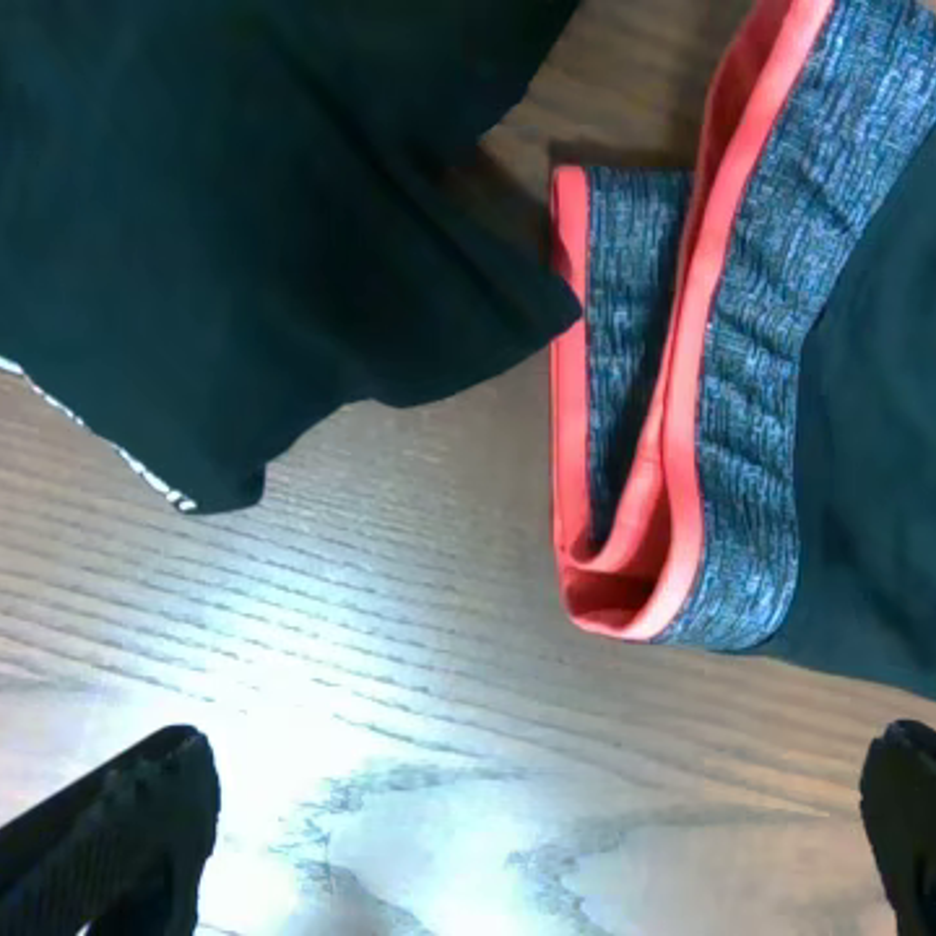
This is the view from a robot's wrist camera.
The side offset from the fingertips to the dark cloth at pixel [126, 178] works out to 9.6 cm left.
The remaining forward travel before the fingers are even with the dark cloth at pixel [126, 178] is 13.2 cm.
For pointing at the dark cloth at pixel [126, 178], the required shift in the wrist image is up.
